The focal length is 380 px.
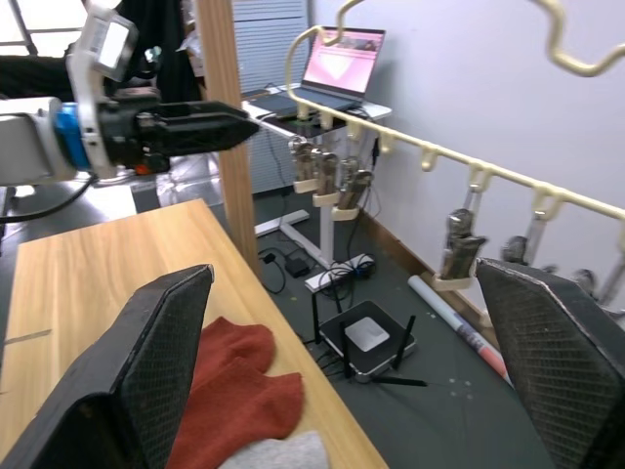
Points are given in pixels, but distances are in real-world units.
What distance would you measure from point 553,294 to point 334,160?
0.269m

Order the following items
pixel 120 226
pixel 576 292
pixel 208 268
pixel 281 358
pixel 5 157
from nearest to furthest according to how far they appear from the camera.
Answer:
pixel 576 292 → pixel 208 268 → pixel 5 157 → pixel 281 358 → pixel 120 226

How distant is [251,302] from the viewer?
479 millimetres

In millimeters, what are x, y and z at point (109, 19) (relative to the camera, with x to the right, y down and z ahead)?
(-129, -134, 239)

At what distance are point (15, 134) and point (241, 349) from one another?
0.894 feet

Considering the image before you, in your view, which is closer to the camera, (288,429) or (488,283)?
(488,283)

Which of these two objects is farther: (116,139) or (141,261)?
(141,261)

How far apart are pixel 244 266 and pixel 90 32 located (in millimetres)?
356

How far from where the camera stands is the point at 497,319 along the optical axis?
0.310 ft

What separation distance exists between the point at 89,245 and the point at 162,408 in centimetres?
61.3

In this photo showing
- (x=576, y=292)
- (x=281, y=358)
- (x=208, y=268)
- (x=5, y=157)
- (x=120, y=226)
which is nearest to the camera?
(x=576, y=292)

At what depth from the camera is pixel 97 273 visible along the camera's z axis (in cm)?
53.7

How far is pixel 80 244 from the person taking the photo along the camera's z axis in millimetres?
591

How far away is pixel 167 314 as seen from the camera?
74 millimetres

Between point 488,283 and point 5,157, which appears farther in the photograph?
point 5,157

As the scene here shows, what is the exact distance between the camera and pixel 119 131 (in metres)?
0.273

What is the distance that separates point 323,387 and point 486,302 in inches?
12.48

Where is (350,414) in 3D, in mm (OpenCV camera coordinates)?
(35, 175, 362)

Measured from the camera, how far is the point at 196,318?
3.57 inches

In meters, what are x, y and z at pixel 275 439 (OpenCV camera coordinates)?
(-0.033, 0.185, 0.337)

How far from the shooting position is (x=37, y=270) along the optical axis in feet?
1.774

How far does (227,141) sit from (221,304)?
0.799 ft

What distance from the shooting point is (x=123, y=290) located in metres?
0.509
